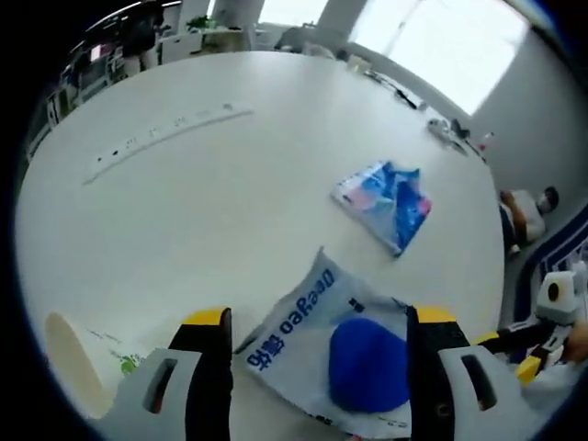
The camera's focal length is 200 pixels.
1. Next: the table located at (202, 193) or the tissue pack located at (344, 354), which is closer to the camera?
tissue pack
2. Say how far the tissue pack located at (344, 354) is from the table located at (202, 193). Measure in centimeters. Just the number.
19.1
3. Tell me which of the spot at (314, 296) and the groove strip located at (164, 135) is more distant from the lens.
groove strip located at (164, 135)
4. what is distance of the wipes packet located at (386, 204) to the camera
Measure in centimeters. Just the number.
18.1
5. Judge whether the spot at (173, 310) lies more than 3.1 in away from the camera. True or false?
True
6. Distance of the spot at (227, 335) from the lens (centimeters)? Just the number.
8.4
